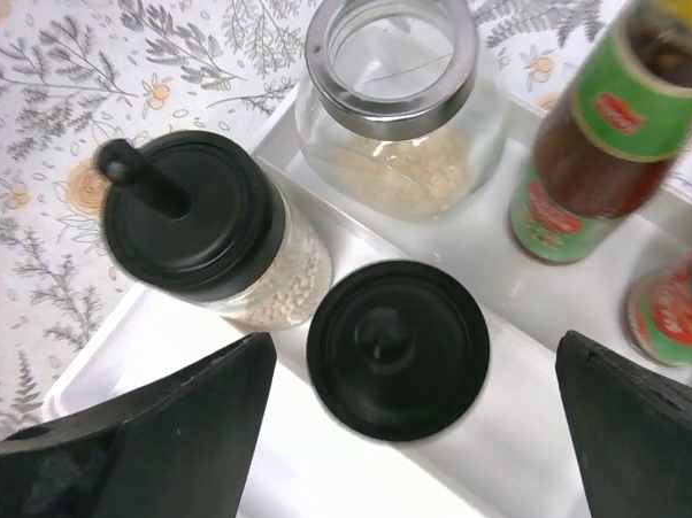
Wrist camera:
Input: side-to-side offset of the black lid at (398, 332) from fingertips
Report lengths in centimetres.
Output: left 0.5cm
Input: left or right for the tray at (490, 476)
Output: right
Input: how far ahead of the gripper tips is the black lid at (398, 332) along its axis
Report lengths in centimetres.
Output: 0.9cm
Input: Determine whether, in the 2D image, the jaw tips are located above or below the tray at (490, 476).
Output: above
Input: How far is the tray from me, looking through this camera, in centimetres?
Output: 25.8cm
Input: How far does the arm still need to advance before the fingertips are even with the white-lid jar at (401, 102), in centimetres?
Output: 9.1cm
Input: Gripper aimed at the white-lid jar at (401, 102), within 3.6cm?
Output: yes
